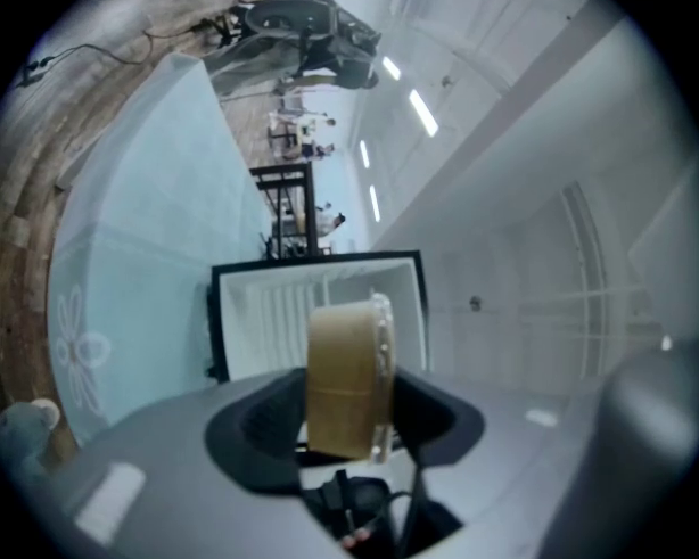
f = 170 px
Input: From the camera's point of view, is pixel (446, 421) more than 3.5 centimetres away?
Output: yes
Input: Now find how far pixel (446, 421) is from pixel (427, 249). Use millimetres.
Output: 2983 millimetres
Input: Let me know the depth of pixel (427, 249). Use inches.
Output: 106.4 inches
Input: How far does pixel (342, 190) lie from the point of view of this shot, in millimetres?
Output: 4022 millimetres
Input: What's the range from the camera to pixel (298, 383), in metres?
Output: 0.093 metres
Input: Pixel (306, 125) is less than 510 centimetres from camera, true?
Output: yes
